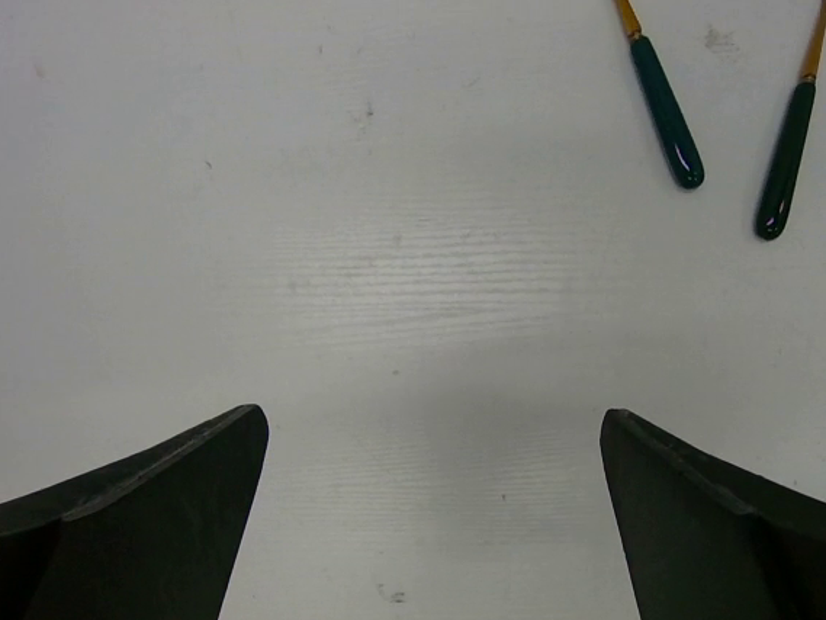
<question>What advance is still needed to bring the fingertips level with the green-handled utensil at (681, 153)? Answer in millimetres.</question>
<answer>Approx. 190 millimetres.</answer>
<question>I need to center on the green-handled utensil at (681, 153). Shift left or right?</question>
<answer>For the green-handled utensil at (681, 153), it's right.</answer>
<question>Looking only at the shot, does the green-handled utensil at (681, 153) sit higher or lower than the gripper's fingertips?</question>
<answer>In the shot, the green-handled utensil at (681, 153) appears higher than the gripper's fingertips.</answer>
